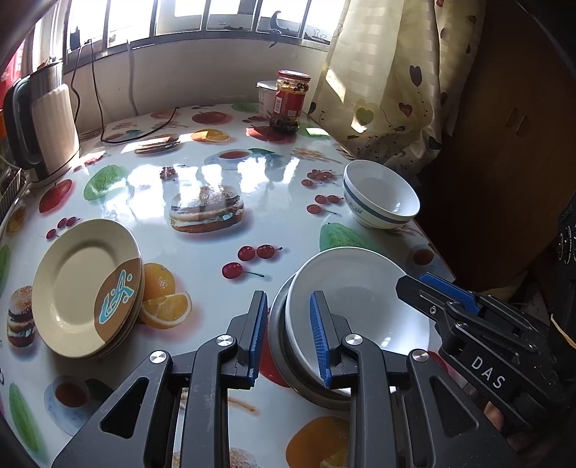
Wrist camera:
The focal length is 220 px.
What distance is the spot at pixel [194, 247] from the camera at? -> 22.1 cm.
Let me check the distance from the spot at pixel [156, 86] to the spot at pixel [194, 247]. -> 52.7 cm.
Tell which is farther away: the spot at pixel [245, 371] or the spot at pixel [453, 209]. -> The spot at pixel [453, 209].
